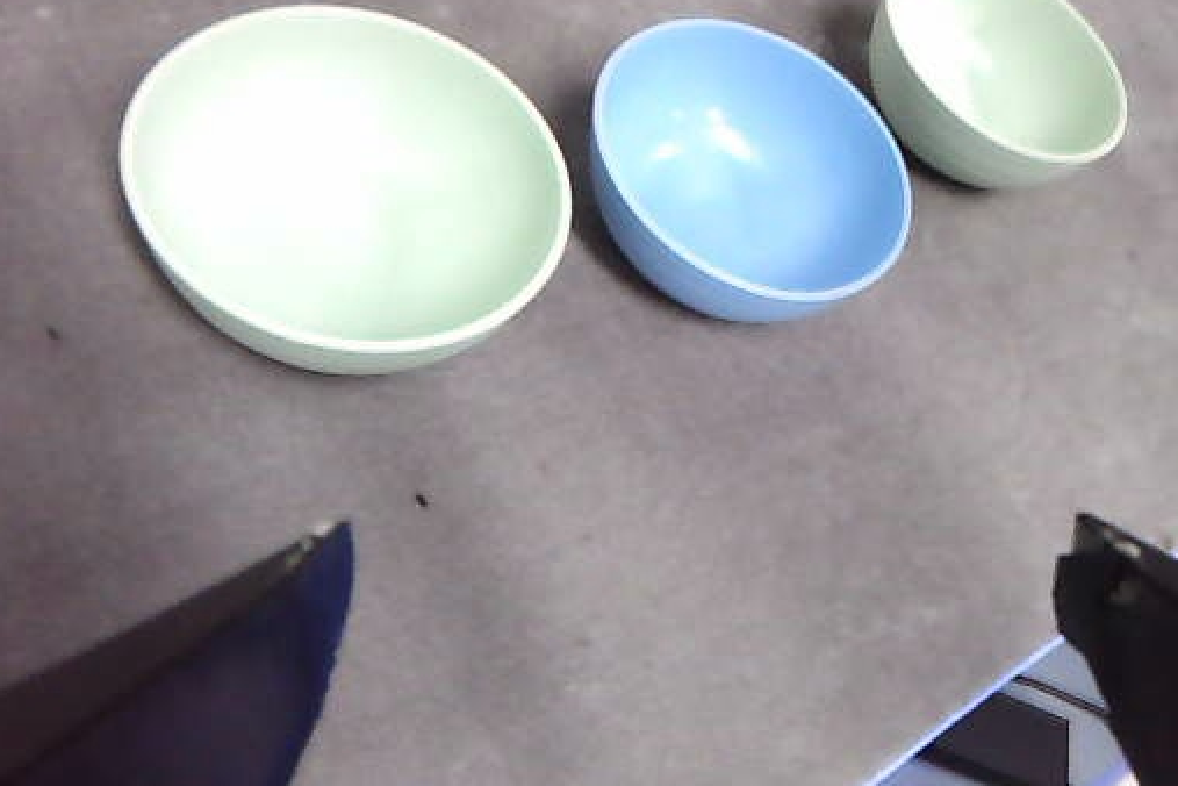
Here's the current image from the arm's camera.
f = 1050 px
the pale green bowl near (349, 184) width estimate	14cm
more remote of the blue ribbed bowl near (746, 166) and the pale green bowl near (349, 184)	The blue ribbed bowl
